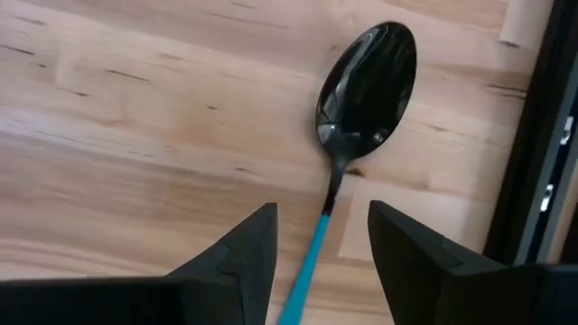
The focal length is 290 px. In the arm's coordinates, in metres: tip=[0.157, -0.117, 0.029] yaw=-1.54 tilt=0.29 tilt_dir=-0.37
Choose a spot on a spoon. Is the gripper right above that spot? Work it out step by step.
Spoon: at (361, 99)
Where the gripper would land: (303, 189)
Gap right in the picture ~ 0.025 m
Gap up in the picture ~ 0.046 m
Picture right, in the arm's axes = (cos(yaw), sin(yaw)) = (cos(-1.54), sin(-1.54)) = (0.031, -1.000)
Picture up, in the arm's axes = (-sin(yaw), cos(yaw)) = (1.000, 0.031)
Move = gap right * picture right + gap up * picture up = 0.025 * (0.031, -1.000) + 0.046 * (1.000, 0.031) = (0.047, -0.024) m
Goal = tip + move = (0.157, -0.117) + (0.047, -0.024) = (0.204, -0.141) m
Length of the move = sqrt(0.047**2 + (-0.024)**2) = 0.053 m
Lined up (within 0.02 m)? 0.053 >= 0.02, so no
